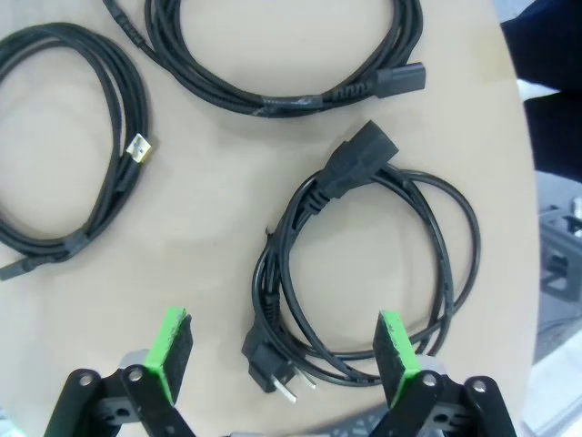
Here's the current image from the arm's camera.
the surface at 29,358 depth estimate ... 0.216 m
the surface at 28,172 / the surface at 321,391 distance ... 0.280 m
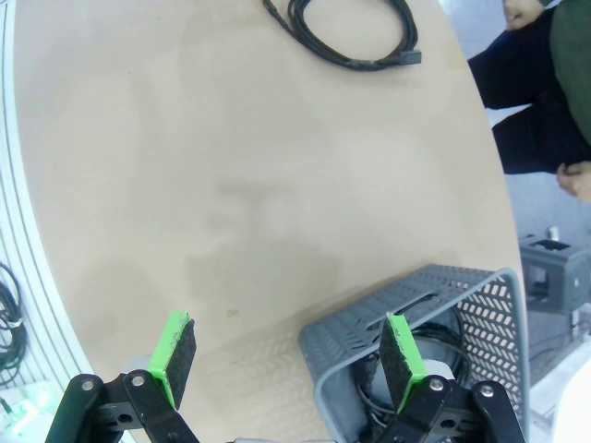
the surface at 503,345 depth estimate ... 0.319 m
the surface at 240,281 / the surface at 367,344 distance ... 0.156 m
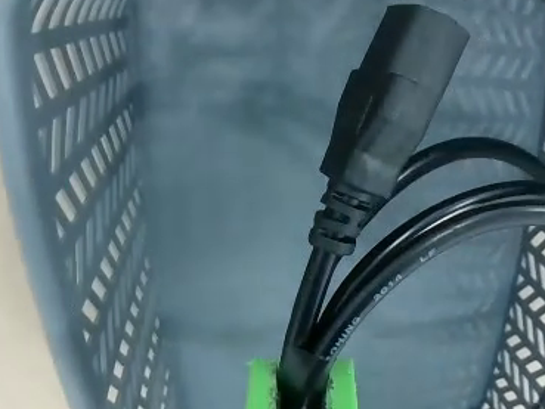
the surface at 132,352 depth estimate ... 0.207 m
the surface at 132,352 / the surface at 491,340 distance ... 0.217 m
